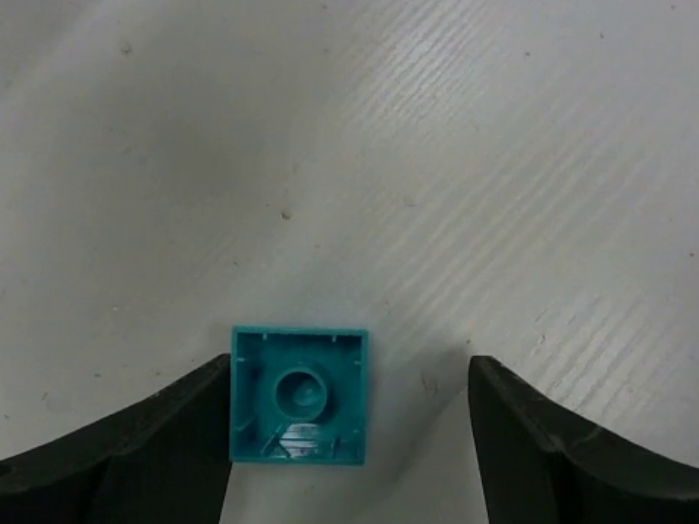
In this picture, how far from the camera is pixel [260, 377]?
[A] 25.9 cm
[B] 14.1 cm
[B] 14.1 cm
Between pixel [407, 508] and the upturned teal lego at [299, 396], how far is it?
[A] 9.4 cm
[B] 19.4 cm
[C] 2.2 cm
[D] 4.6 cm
[D] 4.6 cm
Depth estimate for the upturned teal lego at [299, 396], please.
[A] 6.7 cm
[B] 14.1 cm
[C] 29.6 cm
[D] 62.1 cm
[B] 14.1 cm
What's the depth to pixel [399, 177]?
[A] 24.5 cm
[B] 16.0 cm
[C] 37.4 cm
[B] 16.0 cm
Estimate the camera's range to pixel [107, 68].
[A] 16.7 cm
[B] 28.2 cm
[A] 16.7 cm
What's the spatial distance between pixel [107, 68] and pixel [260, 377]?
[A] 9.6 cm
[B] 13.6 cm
[A] 9.6 cm
